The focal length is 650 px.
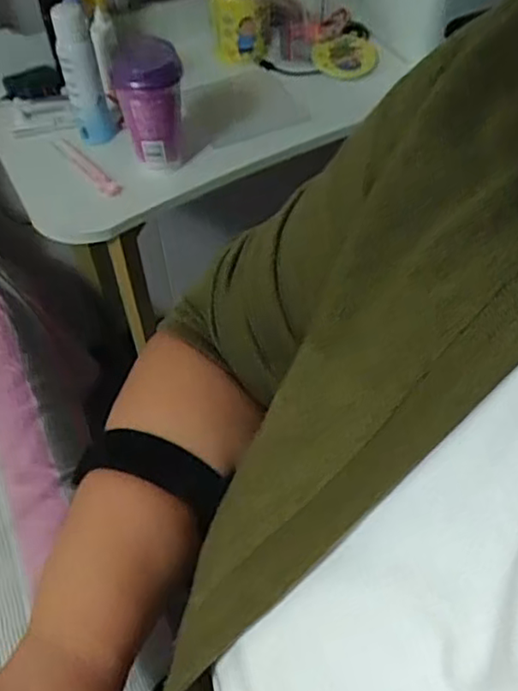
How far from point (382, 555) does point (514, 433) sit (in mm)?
59

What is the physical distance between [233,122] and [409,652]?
815mm

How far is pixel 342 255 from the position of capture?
0.23 metres

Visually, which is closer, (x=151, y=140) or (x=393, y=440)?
(x=393, y=440)

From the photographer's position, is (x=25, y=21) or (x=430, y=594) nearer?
(x=430, y=594)

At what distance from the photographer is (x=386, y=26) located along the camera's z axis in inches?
41.12

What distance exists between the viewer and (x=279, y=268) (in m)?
0.29

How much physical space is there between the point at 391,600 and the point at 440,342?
0.08 metres

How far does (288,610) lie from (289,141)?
76.3 centimetres

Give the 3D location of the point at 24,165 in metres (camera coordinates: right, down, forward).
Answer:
(-0.299, -0.227, 0.846)

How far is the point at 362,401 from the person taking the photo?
0.22 metres

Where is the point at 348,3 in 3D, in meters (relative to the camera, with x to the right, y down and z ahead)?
(0.141, -0.530, 1.067)

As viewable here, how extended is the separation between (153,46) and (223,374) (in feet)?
1.78

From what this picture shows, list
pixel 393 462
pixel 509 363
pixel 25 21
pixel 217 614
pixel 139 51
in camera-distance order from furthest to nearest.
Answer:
pixel 25 21 > pixel 139 51 > pixel 217 614 > pixel 393 462 > pixel 509 363

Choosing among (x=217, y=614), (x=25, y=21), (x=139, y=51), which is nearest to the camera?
(x=217, y=614)

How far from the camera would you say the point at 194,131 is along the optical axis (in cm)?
86.8

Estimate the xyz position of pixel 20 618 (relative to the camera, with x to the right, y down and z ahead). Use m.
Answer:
(-0.265, 0.304, 0.696)

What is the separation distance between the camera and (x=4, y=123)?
0.87 metres

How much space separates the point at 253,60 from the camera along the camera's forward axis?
101.1cm

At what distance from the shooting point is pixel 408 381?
200mm

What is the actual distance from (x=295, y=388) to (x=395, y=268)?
65 millimetres

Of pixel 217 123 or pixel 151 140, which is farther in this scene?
pixel 217 123

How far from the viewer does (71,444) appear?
0.88 m
